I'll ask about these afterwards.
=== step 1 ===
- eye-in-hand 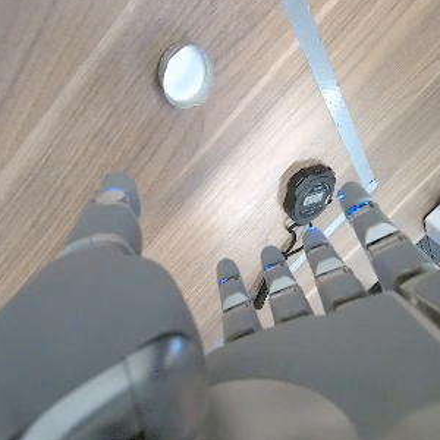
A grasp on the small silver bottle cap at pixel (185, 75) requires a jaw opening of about 1.6 inches.
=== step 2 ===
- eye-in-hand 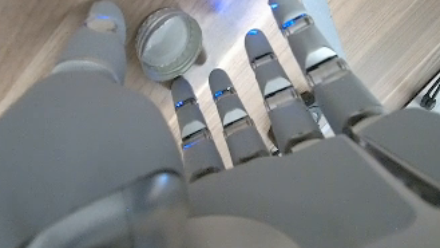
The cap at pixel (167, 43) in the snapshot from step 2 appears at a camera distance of 7.0 inches.
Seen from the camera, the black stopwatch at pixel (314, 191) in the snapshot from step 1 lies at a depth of 14.2 inches.
